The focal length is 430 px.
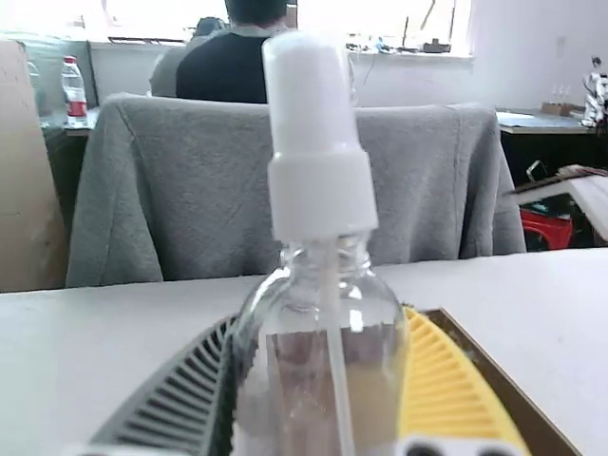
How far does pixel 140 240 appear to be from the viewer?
1.647 feet

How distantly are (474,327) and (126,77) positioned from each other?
2.244 meters

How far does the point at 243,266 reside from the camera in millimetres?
524

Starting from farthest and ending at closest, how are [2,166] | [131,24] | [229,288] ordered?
[131,24] → [2,166] → [229,288]

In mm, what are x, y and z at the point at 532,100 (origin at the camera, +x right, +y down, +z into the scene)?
(1279, -729, 2430)

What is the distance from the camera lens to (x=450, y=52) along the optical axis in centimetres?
236.5

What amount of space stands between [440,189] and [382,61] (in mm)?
1983

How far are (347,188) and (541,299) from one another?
0.416m

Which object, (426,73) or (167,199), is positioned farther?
(426,73)

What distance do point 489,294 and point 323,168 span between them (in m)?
0.405

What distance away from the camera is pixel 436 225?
550 millimetres

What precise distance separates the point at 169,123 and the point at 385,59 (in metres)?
2.104

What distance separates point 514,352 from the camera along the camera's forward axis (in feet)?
1.172

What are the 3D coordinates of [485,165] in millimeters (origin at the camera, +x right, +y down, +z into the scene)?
(234, -83, 559)

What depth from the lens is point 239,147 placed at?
1.593 feet

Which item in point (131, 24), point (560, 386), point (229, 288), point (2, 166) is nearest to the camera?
point (560, 386)

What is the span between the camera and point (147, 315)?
17.05 inches

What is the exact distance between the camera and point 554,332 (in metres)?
0.378

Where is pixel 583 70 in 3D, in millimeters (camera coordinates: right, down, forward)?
(1548, -883, 2385)

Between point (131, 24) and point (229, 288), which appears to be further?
point (131, 24)

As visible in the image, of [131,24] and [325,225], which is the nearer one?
[325,225]

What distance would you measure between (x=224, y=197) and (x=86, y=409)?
26.3cm

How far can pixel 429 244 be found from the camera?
0.542m
